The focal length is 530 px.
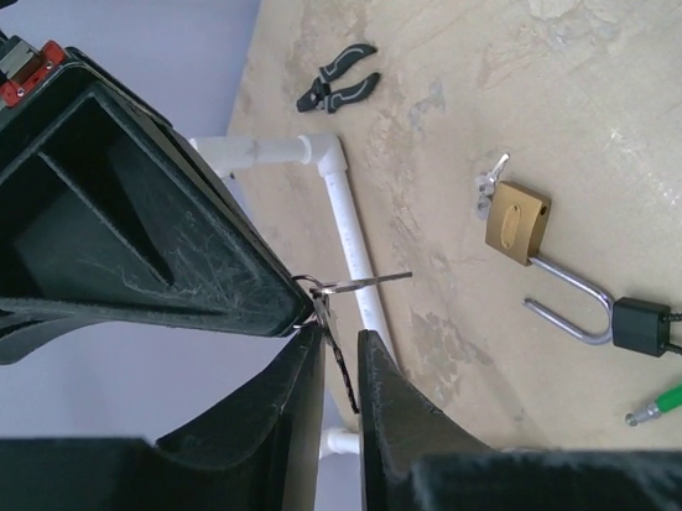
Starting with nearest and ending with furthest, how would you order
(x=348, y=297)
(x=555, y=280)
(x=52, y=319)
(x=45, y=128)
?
(x=45, y=128)
(x=52, y=319)
(x=555, y=280)
(x=348, y=297)

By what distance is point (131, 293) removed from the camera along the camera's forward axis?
0.478ft

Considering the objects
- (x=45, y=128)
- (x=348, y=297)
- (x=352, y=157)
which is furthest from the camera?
(x=348, y=297)

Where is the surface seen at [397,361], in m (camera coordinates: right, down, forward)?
(0.067, 0.123, 0.615)

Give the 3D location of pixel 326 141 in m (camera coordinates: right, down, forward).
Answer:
(-0.016, -0.131, 0.612)

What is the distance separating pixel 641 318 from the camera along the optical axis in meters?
0.333

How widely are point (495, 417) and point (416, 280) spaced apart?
0.157 m

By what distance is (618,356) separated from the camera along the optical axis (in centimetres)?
37.4

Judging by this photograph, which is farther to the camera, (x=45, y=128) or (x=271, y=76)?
(x=271, y=76)

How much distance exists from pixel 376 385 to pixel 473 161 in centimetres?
39.2

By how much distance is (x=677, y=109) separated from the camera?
12.16 inches

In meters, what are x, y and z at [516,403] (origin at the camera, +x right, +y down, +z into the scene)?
(0.158, 0.133, 0.467)

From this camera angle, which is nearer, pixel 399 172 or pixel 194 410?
pixel 399 172

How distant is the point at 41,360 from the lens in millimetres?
701

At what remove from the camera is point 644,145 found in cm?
33.0

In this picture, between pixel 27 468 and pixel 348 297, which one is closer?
pixel 27 468

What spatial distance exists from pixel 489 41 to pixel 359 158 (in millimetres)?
220

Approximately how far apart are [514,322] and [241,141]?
32.7cm

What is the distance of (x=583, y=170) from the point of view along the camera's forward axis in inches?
14.57

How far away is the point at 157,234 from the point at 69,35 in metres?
0.684

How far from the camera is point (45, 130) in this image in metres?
0.142

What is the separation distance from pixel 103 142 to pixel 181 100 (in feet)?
2.498

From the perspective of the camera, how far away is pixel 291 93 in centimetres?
71.1
